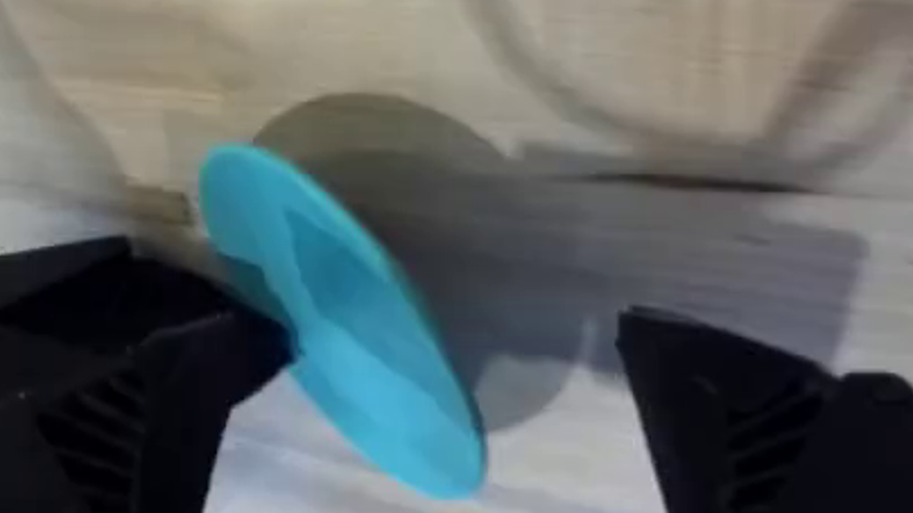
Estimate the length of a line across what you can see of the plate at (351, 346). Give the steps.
Real size ≈ 11.1 cm
Opposite edges: (225, 146), (466, 496)
Size in pixels = √((466 - 225)² + (496 - 146)²) = 425 px
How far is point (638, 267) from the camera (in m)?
0.21
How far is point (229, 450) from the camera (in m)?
0.32
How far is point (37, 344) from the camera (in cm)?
22.4
